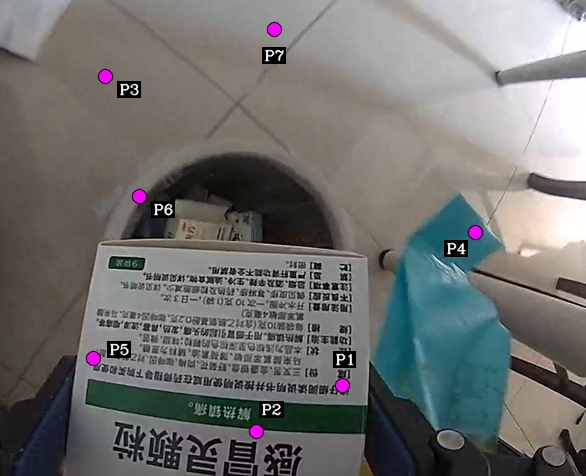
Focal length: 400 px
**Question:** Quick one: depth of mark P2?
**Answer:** Roughly 3.4 inches.

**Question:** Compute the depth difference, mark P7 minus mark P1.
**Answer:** Roughly 20.6 inches.

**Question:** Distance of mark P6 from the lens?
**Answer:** Roughly 12.6 inches.

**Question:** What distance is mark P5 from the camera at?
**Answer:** Roughly 3.6 inches.

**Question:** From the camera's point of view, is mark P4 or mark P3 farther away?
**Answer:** Mark P3.

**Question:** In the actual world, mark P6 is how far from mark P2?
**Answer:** Roughly 10.9 inches.

